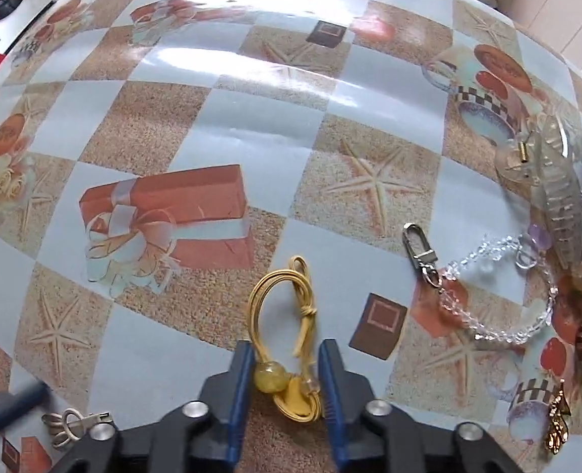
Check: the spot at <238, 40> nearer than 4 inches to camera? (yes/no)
No.

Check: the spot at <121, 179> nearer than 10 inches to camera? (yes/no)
Yes.

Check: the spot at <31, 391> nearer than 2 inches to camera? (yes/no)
No.

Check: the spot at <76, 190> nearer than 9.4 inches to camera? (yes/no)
Yes.

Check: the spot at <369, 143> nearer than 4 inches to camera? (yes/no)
No.

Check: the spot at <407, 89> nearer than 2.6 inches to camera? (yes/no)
No.

